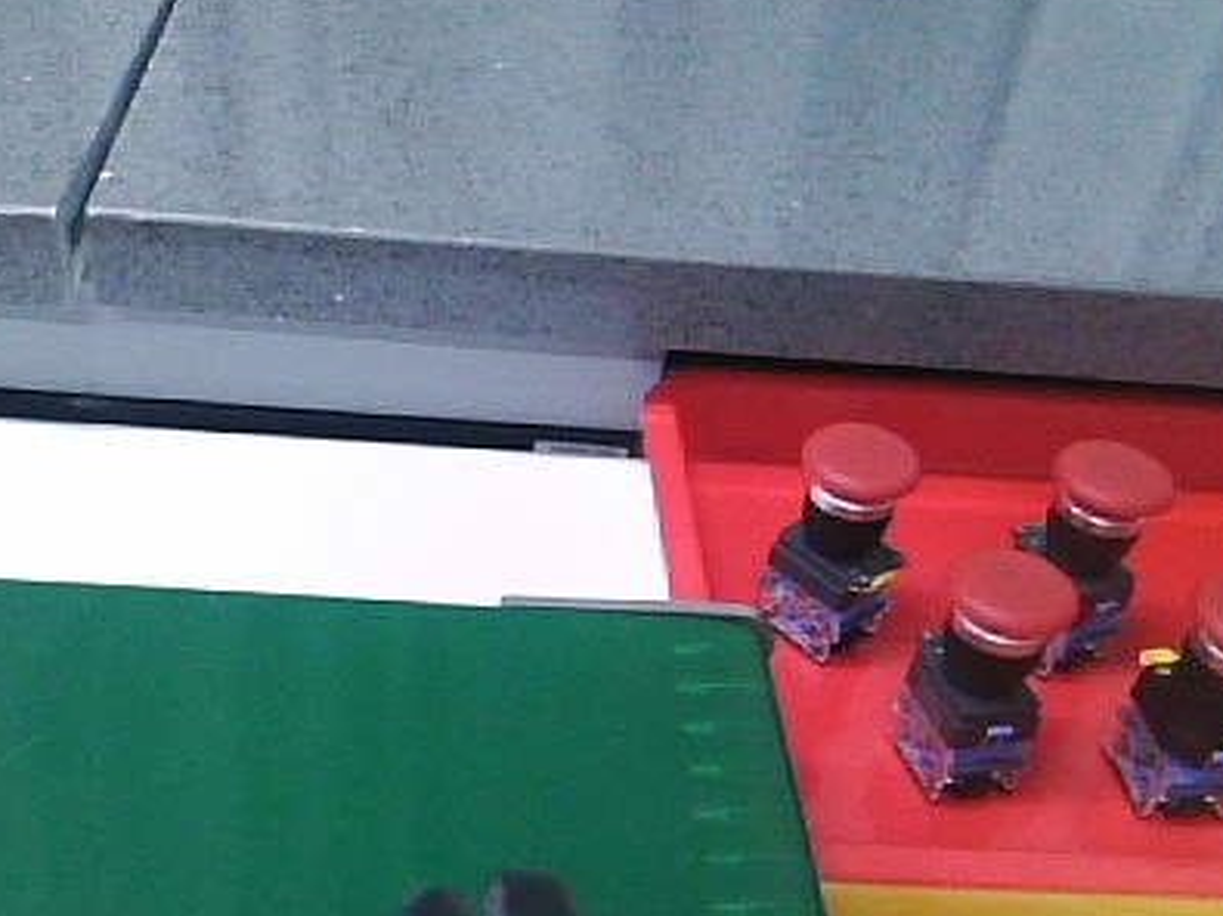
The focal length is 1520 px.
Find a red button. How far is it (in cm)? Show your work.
Location: (865, 465)
Endpoints: (809, 442), (916, 485)
Size in pixels = √((916 - 809)² + (485 - 442)²) = 115 px
Physical size ≈ 3.6 cm
Depth = focal length × physical size / size in pixels = 1520 × 3.6 / 115 = 47.6 cm
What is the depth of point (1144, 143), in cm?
65.7
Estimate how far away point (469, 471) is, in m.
0.599
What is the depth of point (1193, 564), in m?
0.584
